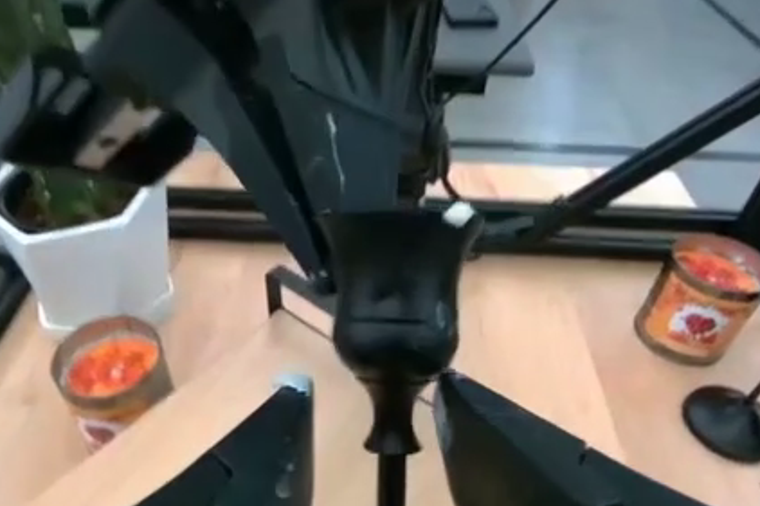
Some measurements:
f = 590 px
Q: Okay, and how long is the orange jar candle at x=714, y=280 (cm)?
A: 11.4
Q: how far away is the candle stick holder at x=730, y=420 from the camera in this shot
[cm]
A: 45.6
Q: What depth does the camera see the orange jar candle at x=714, y=280 at (cm)?
A: 46.6
